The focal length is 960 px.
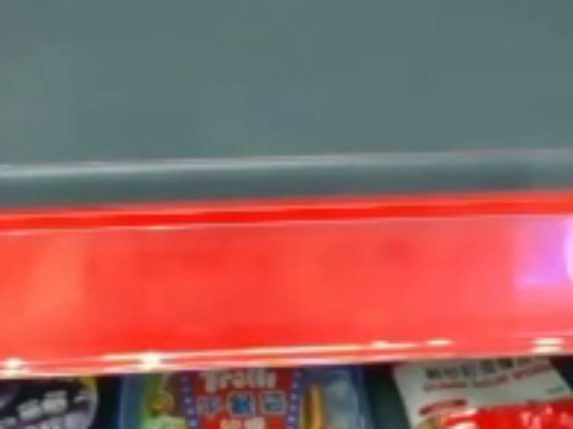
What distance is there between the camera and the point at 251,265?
237mm

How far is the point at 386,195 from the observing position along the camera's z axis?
9.29 inches

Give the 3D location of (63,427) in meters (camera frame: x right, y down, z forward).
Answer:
(-0.130, 0.124, 0.542)

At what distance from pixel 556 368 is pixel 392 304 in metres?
0.384

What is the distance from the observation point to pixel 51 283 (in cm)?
23.6

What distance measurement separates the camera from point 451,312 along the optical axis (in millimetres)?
244

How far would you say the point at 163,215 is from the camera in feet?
0.758

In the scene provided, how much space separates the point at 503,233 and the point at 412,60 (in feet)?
0.185

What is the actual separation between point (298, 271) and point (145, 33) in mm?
82

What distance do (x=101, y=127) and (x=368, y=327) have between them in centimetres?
8.3

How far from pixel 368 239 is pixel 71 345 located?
80mm

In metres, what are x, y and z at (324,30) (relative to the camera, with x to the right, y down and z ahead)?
(0.010, -0.050, 0.273)

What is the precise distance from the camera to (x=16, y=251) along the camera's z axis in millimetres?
231

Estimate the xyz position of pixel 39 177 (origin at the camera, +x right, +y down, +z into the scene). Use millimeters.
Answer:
(-59, -8, 227)

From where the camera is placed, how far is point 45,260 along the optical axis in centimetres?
23.3

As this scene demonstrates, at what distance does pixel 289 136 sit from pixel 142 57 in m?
0.050

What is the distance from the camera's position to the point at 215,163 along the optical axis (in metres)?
0.232

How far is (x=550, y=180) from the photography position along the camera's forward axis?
9.38 inches
